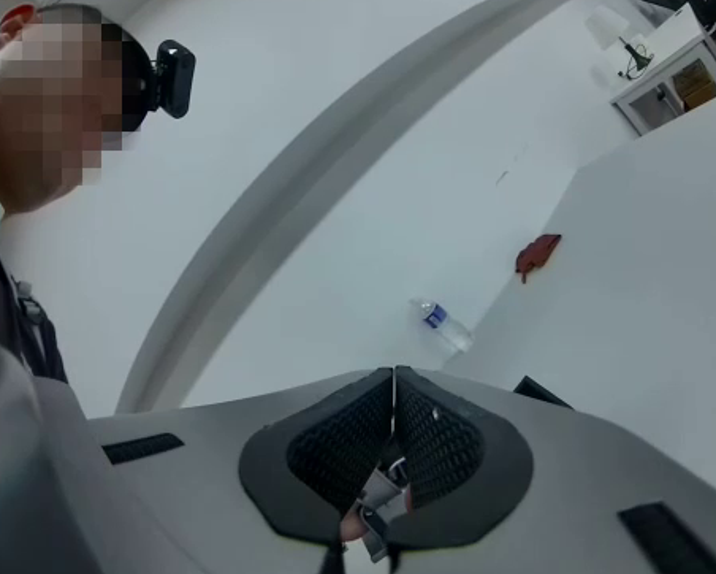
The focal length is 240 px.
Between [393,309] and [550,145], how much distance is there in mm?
817

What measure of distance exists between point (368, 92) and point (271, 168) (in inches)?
13.93

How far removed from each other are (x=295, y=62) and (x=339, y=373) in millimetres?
883

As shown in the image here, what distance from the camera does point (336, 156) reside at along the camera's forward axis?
63.7 cm

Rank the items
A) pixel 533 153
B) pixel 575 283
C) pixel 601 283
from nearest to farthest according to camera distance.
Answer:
pixel 601 283, pixel 575 283, pixel 533 153

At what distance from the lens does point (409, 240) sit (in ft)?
2.150

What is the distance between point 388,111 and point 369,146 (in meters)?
0.141

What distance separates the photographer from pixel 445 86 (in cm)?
60.2

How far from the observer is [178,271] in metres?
0.520

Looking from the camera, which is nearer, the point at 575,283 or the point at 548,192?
the point at 575,283

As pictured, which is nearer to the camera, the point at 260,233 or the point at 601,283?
the point at 601,283

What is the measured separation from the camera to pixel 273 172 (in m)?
0.538

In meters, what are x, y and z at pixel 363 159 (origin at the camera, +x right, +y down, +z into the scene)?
(0.011, -0.371, 0.637)

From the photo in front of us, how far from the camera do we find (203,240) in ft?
1.690

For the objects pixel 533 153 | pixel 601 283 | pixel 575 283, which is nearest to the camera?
pixel 601 283

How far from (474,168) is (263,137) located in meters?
0.610

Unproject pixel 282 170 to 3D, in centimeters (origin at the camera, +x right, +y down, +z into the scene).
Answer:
(-20.1, -29.5, 56.6)

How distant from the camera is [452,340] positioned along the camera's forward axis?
25.29 inches

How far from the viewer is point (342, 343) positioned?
0.684m

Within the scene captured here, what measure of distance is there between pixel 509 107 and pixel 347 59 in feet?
1.927

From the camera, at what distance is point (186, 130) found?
1.655ft

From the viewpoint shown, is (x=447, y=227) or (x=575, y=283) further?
(x=447, y=227)

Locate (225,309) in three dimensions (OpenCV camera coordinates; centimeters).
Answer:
(-39.1, 7.5, 68.0)
